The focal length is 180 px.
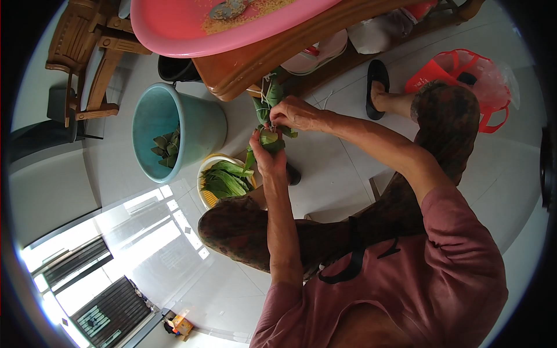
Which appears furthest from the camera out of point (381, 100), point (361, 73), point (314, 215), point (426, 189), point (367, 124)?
point (314, 215)

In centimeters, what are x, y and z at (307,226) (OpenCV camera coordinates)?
(6.2, 14.2, 42.0)

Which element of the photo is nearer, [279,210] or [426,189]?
[426,189]

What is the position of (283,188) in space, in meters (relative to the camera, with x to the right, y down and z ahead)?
(0.005, 0.044, 0.378)

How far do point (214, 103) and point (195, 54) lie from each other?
0.578m

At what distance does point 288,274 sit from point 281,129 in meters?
0.323

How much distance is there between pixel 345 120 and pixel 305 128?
3.20 inches

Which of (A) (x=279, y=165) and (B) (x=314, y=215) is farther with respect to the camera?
(B) (x=314, y=215)

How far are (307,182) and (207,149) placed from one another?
414mm

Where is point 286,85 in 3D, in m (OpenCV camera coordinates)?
(0.019, -0.286, 0.576)

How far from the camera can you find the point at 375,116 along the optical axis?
21.45 inches

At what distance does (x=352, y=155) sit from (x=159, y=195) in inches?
198.24

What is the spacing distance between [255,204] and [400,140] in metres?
0.369

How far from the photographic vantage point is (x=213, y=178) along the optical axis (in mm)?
763

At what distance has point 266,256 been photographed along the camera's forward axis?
0.375 meters

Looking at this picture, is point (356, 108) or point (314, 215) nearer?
point (356, 108)

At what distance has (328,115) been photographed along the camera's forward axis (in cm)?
31.7

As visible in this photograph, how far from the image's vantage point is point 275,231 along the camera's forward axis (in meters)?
0.355

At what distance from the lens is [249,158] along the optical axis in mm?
387

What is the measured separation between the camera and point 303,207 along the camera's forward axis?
73.4 centimetres

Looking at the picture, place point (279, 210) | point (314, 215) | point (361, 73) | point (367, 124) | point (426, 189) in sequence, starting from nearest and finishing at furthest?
point (426, 189) → point (367, 124) → point (279, 210) → point (361, 73) → point (314, 215)

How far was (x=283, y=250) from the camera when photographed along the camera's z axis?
340 millimetres

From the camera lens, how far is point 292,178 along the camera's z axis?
0.650m
